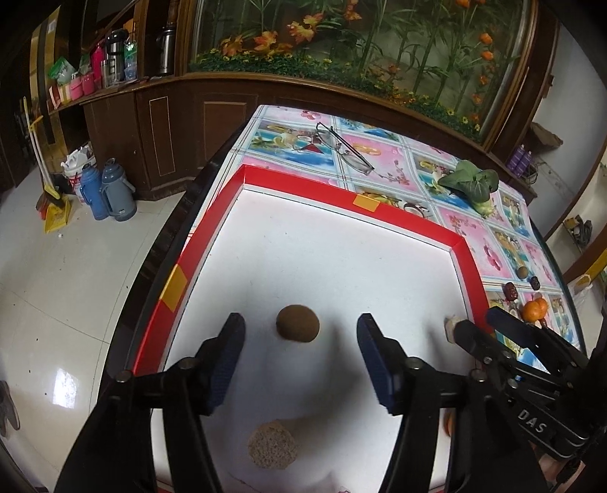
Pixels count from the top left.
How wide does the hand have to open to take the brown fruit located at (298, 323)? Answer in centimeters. 2.8 cm
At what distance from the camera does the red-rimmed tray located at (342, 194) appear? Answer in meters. 0.205 m
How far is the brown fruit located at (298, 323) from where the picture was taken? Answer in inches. 5.5 in
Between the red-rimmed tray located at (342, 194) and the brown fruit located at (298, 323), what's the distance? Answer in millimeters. 124 mm
